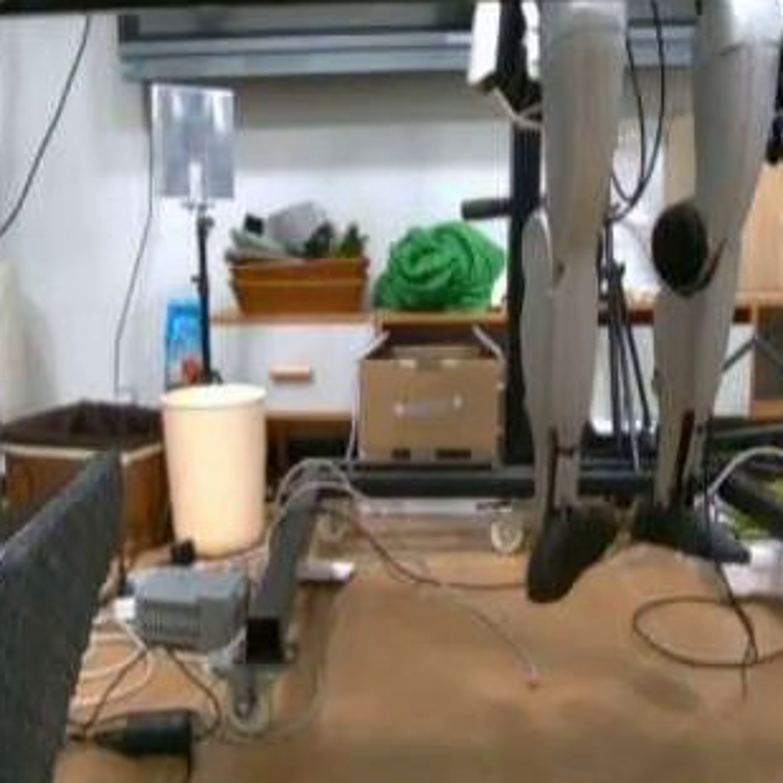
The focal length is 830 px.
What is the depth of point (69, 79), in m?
2.498
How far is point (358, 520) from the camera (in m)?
2.019
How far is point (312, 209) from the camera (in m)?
2.265
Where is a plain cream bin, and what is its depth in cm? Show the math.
Position in the image: (214, 421)
Endpoints: (168, 471), (264, 471)
Apparent span = 264 − 168 = 96 px
Actual span ≈ 21.4 cm
Depth = focal length × actual span ÷ apparent span = 830 × 21.4 ÷ 96 = 185.0 cm
